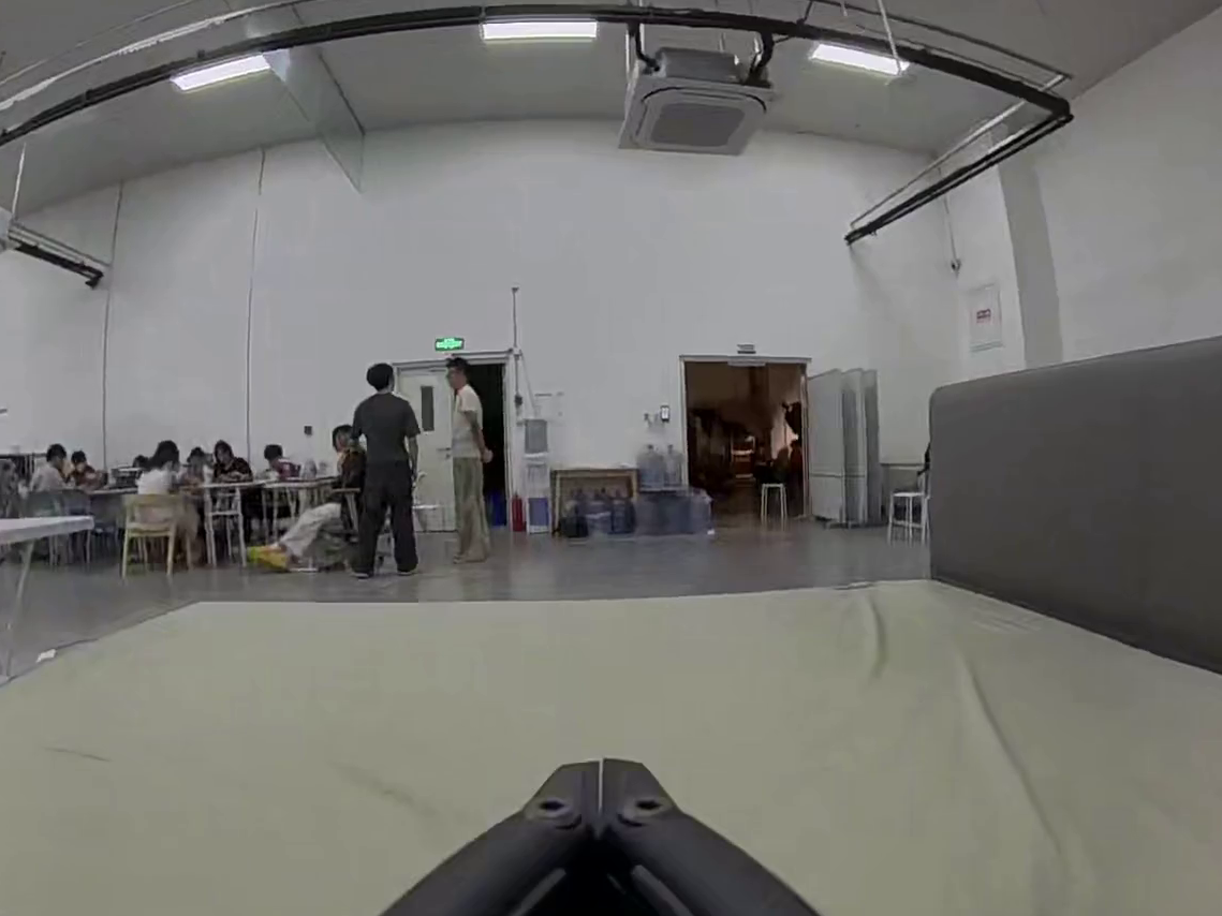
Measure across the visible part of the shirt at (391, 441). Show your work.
True size ≈ 65.8 cm
Opposite edges: (374, 393), (403, 473)
Apparent size = √((403 − 374)² + (473 − 393)²) = 85 px
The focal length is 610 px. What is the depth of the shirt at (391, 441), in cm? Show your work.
Depth = focal length × true size / apparent size = 610 × 65.8 / 85 = 472.2 cm
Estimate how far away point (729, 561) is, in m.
4.977
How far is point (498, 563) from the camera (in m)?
5.123
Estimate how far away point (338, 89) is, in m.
5.678
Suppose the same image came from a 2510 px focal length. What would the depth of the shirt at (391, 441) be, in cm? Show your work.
Depth = focal length × true size / apparent size = 2510 × 65.8 / 85 = 1943.0 cm
